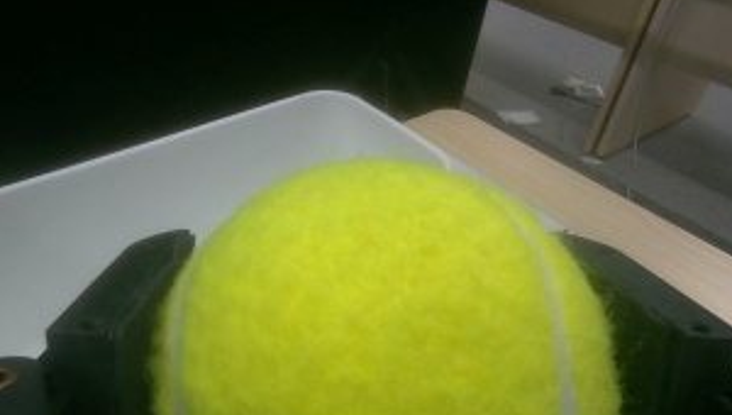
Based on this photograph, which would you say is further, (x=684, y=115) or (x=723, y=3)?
(x=684, y=115)

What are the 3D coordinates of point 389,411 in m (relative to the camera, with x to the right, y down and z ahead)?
(0.002, 0.019, 0.050)

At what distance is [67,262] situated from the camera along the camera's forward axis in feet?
0.744

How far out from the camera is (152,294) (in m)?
0.065

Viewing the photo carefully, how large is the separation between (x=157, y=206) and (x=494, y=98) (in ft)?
5.859

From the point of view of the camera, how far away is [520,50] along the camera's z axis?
7.445 ft

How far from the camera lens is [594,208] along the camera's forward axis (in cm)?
42.0

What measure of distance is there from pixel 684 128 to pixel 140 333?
7.025 ft

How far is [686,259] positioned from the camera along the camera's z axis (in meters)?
0.382

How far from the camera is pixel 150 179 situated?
0.781ft

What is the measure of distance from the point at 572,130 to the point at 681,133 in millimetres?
398

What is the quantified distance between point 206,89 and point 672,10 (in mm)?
1153

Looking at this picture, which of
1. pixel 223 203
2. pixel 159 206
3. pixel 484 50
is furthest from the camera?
pixel 484 50

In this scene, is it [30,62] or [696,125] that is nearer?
[30,62]

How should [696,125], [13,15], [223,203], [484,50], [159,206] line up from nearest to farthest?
[159,206] < [223,203] < [13,15] < [696,125] < [484,50]

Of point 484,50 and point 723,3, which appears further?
point 484,50

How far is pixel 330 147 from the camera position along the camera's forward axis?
0.978 feet

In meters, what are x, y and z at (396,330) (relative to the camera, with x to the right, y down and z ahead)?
(0.003, 0.012, 0.051)

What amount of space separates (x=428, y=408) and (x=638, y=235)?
398 mm

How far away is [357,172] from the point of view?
0.067m

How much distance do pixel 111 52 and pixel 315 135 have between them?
725 mm

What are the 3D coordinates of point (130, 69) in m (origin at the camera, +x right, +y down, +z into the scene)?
(-0.411, -0.240, 0.898)

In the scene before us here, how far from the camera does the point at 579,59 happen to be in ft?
7.269
